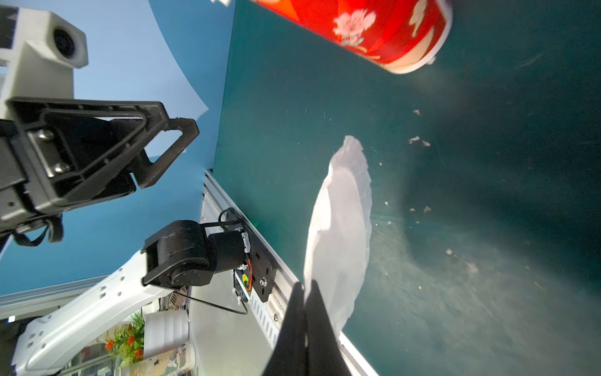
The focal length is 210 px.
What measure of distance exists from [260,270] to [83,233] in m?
0.507

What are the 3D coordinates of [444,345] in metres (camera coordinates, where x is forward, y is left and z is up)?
(0.157, -0.107, -0.117)

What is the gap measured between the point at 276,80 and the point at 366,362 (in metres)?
0.359

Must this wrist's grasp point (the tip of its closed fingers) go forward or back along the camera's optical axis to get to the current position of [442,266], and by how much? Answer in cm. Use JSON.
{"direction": "forward", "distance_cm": 6.5}

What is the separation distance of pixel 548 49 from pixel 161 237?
430 mm

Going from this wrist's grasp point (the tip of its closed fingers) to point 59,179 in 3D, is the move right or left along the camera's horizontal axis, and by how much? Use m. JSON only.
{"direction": "left", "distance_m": 0.157}

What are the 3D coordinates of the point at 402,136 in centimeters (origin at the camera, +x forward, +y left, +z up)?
(18.7, -9.1, 3.4)

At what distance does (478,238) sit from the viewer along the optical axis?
14.4cm

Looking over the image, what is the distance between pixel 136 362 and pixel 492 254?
3.065 feet

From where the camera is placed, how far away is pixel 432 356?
162mm

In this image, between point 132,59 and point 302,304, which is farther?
point 132,59

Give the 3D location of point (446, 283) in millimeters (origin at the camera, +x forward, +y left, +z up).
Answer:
(157, -109, -74)

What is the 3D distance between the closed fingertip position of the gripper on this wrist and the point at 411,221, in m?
0.126

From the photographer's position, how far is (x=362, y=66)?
0.726 ft

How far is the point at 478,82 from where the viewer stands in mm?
148

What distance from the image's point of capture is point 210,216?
1.889 feet

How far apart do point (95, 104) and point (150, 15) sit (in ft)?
1.435

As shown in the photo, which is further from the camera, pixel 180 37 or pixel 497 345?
pixel 180 37

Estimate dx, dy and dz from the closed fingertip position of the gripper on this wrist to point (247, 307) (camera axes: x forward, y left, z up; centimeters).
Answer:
(29.2, 9.9, -17.3)

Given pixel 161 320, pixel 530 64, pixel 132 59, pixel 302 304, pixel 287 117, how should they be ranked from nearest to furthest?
1. pixel 302 304
2. pixel 530 64
3. pixel 287 117
4. pixel 132 59
5. pixel 161 320

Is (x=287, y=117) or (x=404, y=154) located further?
(x=287, y=117)

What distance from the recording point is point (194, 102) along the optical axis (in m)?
0.540

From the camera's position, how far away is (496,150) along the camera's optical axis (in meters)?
0.139

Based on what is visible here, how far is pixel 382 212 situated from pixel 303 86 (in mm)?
188

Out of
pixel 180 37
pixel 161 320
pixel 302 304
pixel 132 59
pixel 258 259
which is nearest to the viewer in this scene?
pixel 302 304

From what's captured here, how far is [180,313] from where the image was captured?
2.331 feet

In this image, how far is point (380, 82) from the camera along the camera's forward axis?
0.671ft
